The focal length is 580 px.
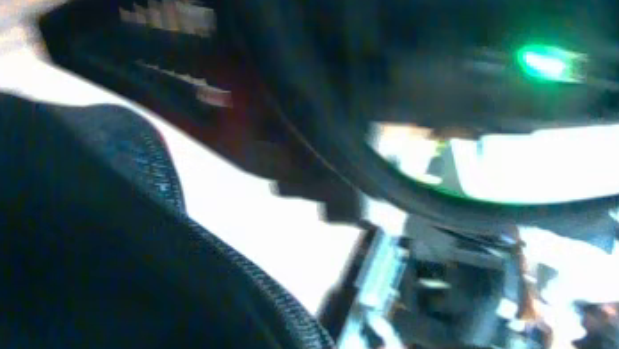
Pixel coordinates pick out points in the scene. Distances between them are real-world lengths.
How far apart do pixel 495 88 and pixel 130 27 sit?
0.095 metres

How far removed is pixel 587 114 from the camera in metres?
0.140

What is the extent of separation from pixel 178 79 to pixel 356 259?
17.65 inches

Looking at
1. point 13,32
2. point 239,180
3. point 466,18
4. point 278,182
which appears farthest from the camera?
point 239,180

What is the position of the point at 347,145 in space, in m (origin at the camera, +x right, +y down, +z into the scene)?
(0.009, -0.007, 0.135)

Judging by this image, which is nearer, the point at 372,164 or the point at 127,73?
the point at 372,164

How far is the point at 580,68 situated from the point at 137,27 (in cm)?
11.0

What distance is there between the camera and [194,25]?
14.4 cm

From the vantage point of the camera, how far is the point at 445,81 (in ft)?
0.454

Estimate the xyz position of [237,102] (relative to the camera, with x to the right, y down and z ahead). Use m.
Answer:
(-0.019, -0.019, 0.150)

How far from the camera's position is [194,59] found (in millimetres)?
150

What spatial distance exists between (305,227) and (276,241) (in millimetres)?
46

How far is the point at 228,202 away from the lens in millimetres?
404

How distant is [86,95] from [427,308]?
225.6 centimetres

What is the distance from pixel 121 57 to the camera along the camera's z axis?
0.526ft

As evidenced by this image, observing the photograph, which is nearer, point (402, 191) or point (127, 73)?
point (402, 191)

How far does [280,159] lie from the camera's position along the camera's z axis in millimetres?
150

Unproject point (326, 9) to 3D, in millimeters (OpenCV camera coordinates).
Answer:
(4, -38, 133)

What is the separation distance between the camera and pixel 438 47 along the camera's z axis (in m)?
0.134

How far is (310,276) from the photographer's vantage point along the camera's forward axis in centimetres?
50.2

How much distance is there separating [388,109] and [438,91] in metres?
0.013

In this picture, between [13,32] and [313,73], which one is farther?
[13,32]

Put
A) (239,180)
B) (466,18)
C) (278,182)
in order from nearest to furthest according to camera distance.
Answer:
(466,18) → (278,182) → (239,180)
